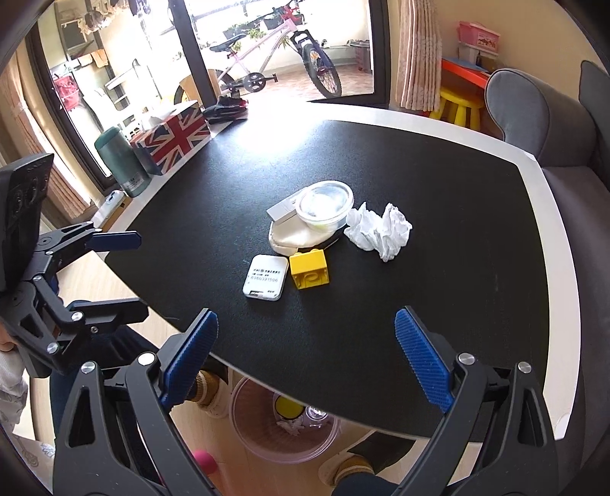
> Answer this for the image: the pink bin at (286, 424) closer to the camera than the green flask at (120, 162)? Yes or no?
No.
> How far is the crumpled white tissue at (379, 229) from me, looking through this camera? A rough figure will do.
20 centimetres or so.
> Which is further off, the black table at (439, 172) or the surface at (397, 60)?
I think the surface at (397, 60).
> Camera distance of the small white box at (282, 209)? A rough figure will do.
That's 25 centimetres.
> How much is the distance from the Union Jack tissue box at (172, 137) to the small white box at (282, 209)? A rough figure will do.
I get 35 centimetres.
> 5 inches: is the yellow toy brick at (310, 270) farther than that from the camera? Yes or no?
Yes.
